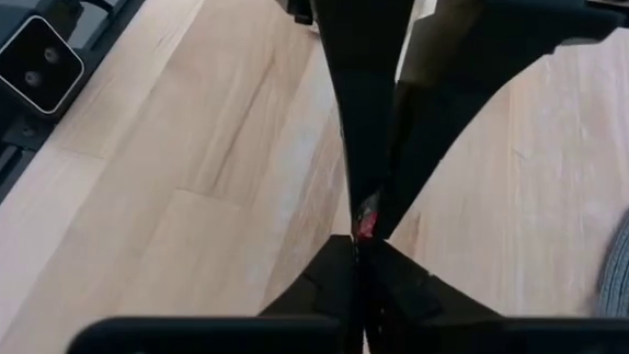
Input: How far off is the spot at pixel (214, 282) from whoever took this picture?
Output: 180 millimeters
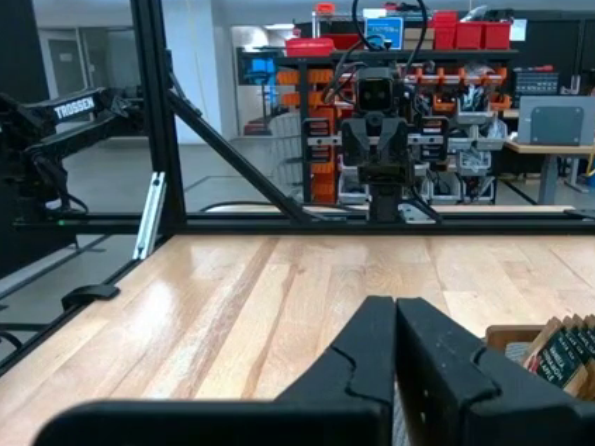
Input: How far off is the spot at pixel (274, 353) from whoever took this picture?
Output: 434 millimeters
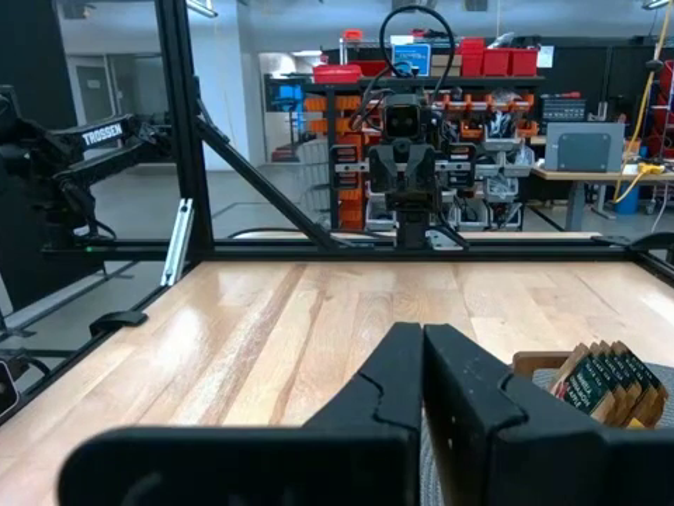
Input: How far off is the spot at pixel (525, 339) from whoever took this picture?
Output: 483 millimeters
